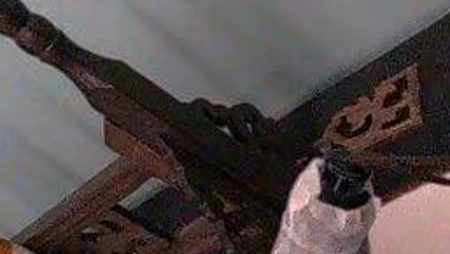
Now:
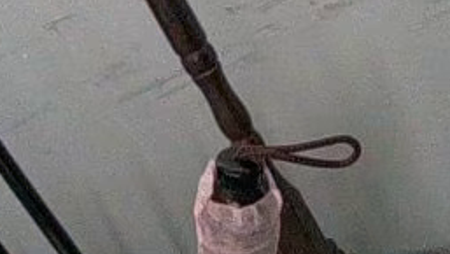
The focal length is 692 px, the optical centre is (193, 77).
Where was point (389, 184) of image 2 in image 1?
[283, 8]
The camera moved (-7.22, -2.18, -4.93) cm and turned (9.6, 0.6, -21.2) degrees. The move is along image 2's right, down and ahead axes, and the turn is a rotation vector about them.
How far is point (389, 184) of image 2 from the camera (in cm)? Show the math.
In image 1: (283, 8)
Lens distortion: small
Corrected for the turn = (283, 8) rotated by (-9.6, -0.6, 21.2) degrees = (273, 158)
Disparity in x = 273 − 389 = -116 px
Pixels from centre = 273 − 193 = 80 px
Depth = (focal length × move right − pixels from centre × move ahead) / disparity = (692 × (-7.22) − 80 × (-4.93)) / (-116) = (-4996.24 − (-394.4)) / (-116) = -4601.84 / (-116) = 39.7 cm
